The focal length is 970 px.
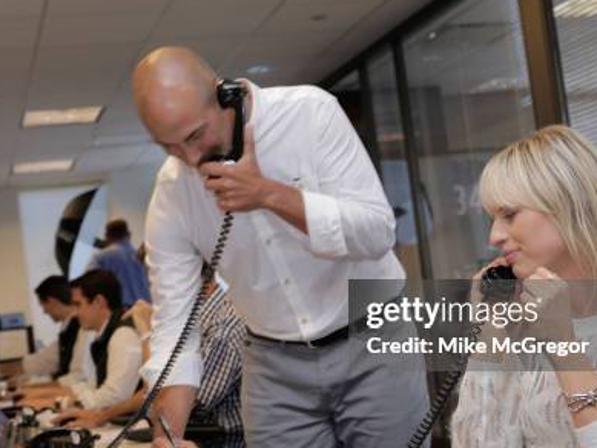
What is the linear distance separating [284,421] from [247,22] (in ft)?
13.7

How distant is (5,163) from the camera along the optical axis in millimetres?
10059

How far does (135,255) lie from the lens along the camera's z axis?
661 cm

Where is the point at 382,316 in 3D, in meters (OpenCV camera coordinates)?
(0.19, 0.20, 2.15)

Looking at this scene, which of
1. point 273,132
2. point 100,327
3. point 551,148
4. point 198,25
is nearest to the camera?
point 551,148

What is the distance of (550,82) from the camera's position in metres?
5.04

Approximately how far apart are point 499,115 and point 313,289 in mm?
3734

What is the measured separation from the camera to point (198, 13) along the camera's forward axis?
5546mm

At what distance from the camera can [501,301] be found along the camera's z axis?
147 centimetres

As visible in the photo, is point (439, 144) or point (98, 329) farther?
point (439, 144)

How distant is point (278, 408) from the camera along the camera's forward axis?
2110 millimetres

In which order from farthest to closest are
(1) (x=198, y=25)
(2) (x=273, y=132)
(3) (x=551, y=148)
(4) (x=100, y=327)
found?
(1) (x=198, y=25) → (4) (x=100, y=327) → (2) (x=273, y=132) → (3) (x=551, y=148)

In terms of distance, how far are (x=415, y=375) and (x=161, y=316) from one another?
584mm

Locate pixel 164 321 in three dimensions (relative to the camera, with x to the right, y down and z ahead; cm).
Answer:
(-29, 21, 209)

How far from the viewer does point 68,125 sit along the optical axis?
8.49 m

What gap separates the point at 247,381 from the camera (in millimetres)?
2211

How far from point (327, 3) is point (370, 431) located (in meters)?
4.12

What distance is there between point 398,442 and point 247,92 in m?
0.81

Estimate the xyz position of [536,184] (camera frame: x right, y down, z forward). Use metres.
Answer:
(0.38, -0.06, 1.55)

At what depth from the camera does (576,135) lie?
5.20 feet

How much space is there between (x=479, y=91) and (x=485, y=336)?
445 centimetres

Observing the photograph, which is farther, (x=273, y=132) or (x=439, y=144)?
(x=439, y=144)

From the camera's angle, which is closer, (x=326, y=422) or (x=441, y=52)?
(x=326, y=422)
